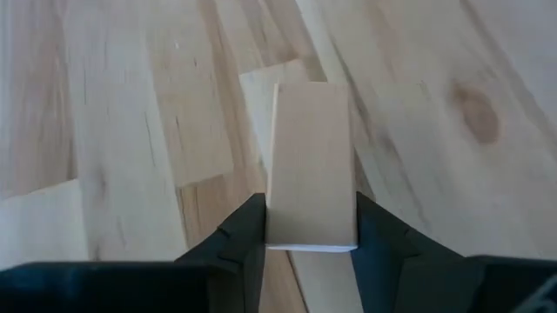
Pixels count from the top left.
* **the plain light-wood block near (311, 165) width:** 2.8 centimetres
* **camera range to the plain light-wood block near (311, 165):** 9.5 centimetres
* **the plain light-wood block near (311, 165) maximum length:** 6.1 centimetres
